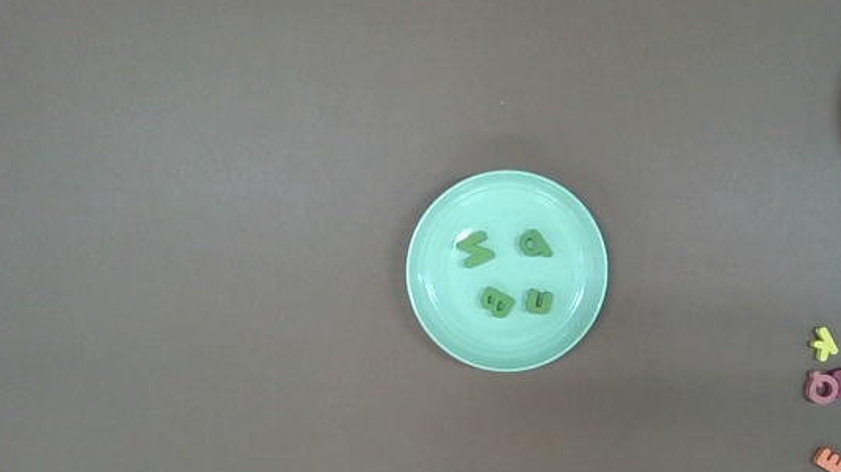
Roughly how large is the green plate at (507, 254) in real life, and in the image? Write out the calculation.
Real size ≈ 20.0 cm
Edge pixels: (506, 170), (506, 370)
Apparent size = 370 − 170 = 200 px
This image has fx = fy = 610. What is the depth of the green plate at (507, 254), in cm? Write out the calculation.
Depth = focal length × real size ÷ apparent size = 610 × 20.0 ÷ 200 = 61.0 cm
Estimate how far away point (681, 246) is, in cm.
63.4
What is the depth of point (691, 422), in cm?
65.6
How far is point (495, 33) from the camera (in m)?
0.601
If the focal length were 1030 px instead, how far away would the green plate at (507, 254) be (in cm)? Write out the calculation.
Depth = focal length × real size ÷ apparent size = 1030 × 20.0 ÷ 200 = 103.0 cm
